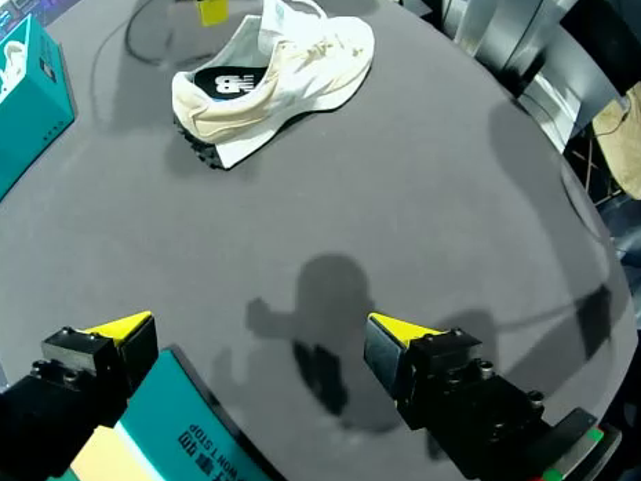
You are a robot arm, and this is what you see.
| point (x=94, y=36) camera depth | 37.7 cm. |
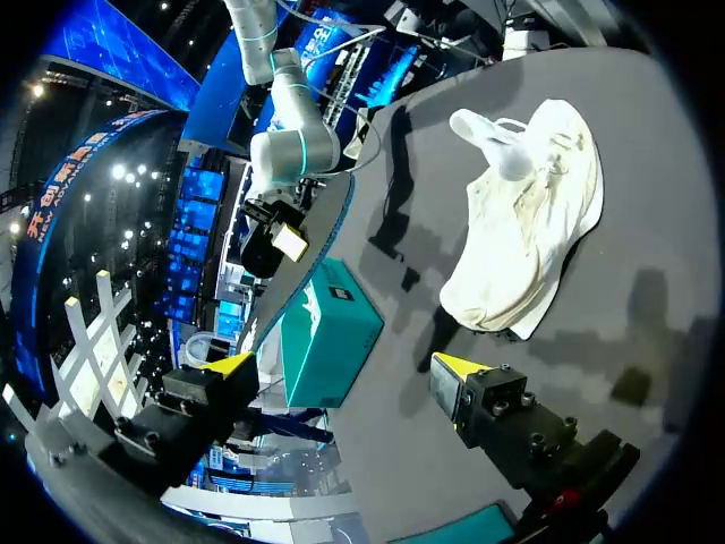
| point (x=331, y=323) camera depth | 44.9 cm. |
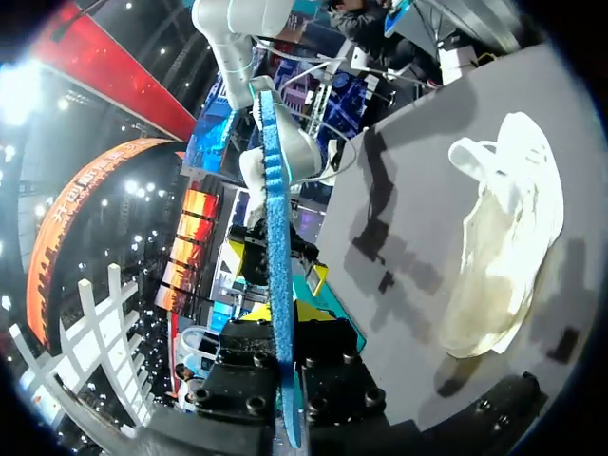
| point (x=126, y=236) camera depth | 407.3 cm. |
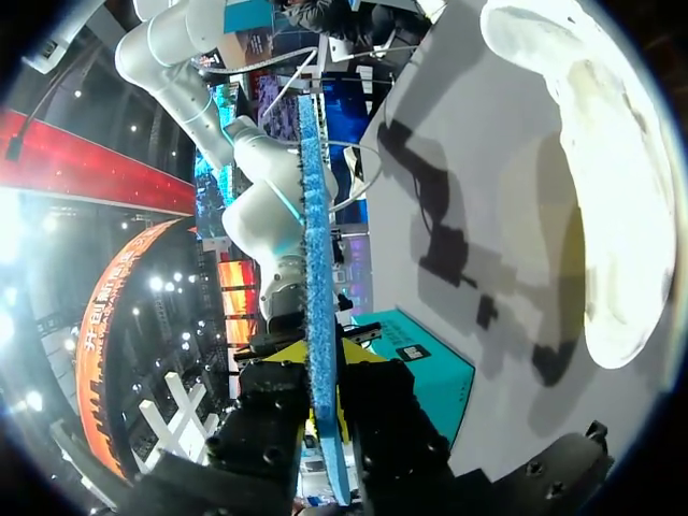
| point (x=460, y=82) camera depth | 23.2 cm. |
